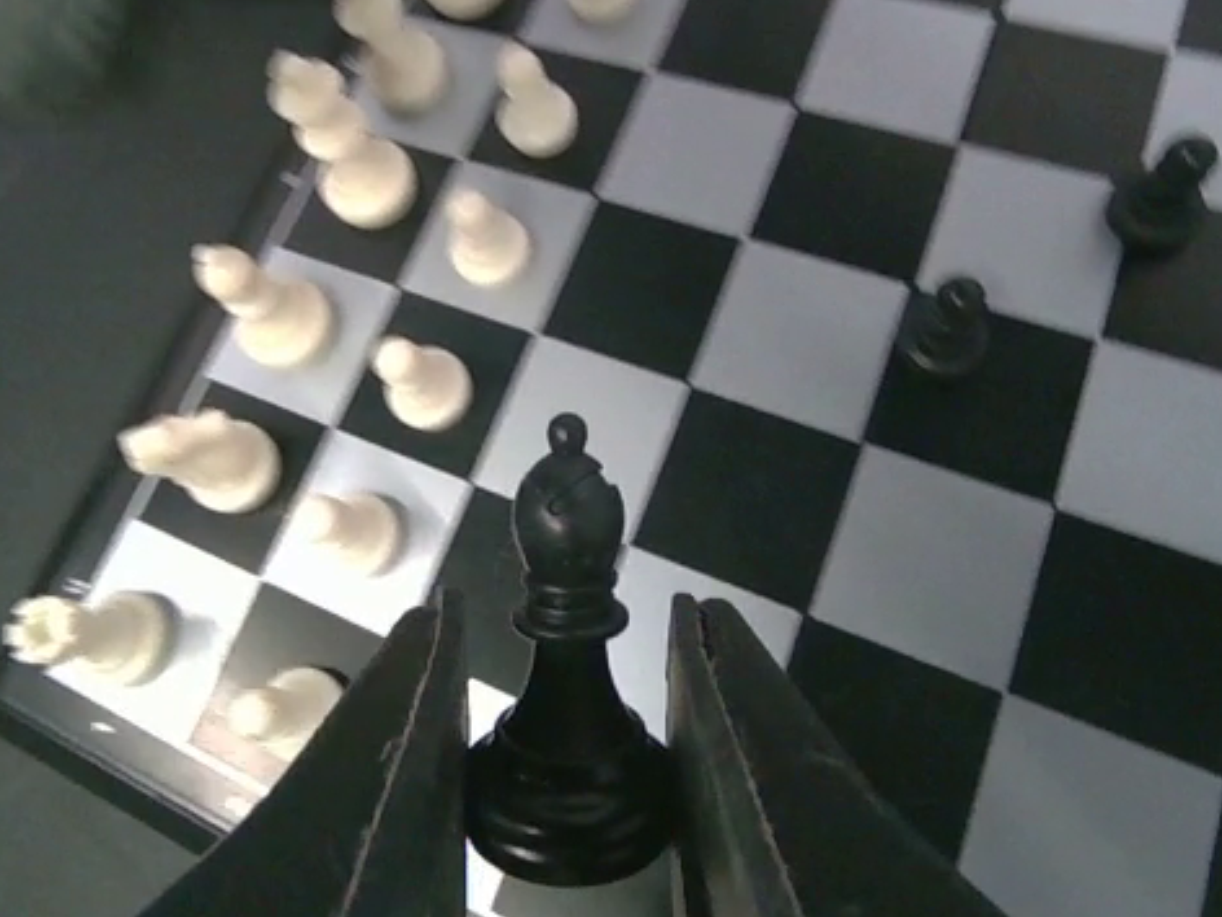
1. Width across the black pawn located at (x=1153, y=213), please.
2 cm
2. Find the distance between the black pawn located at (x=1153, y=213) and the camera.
18 cm
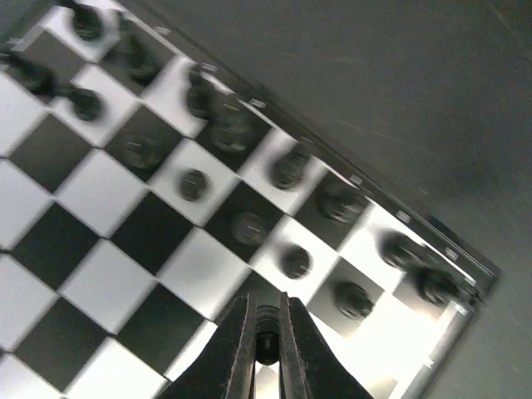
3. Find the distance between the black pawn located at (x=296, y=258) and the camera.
16 cm
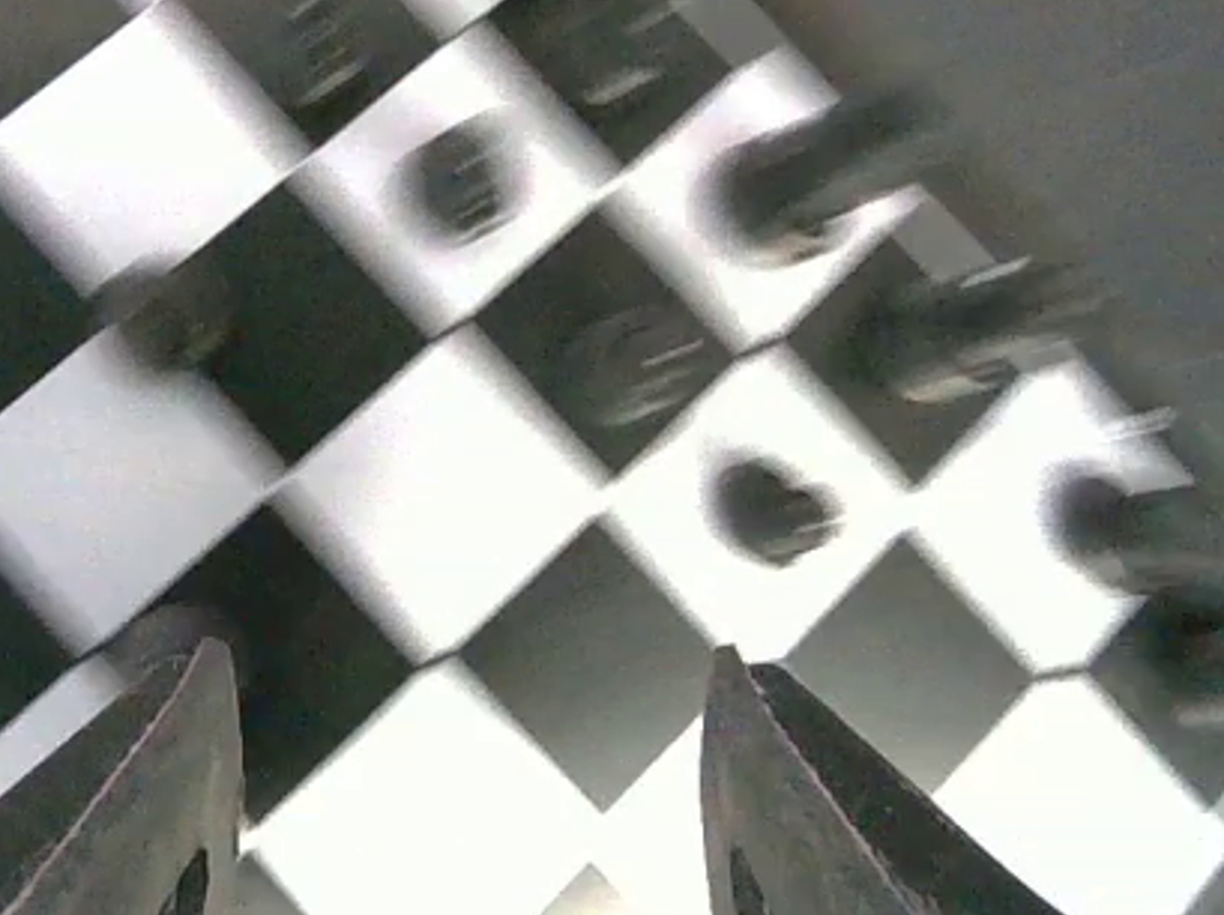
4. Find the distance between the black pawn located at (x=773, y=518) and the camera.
16 cm
